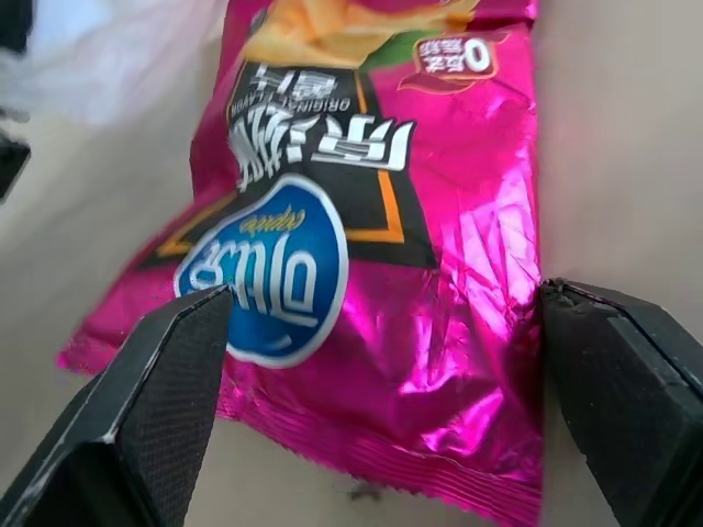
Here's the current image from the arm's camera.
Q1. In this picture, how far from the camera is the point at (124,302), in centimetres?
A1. 12 cm

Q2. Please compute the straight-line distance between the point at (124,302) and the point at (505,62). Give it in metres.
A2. 0.12 m

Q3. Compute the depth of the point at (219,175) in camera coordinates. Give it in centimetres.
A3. 14 cm

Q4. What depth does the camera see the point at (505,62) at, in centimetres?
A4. 11 cm

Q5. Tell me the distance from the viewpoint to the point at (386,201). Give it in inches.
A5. 4 in

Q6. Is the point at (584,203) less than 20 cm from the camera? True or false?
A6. true

